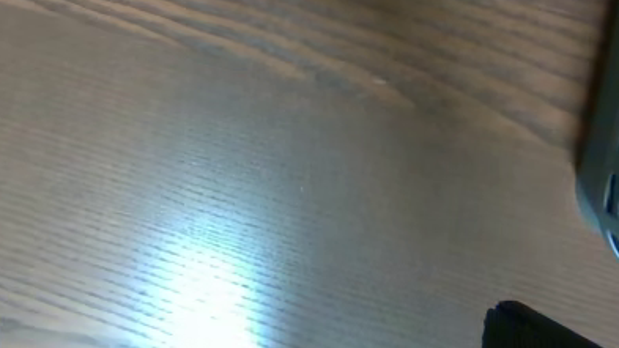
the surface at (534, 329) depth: 3 inches
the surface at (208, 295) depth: 12 inches
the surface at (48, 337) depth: 12 inches
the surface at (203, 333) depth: 12 inches
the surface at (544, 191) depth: 13 inches
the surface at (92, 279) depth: 12 inches
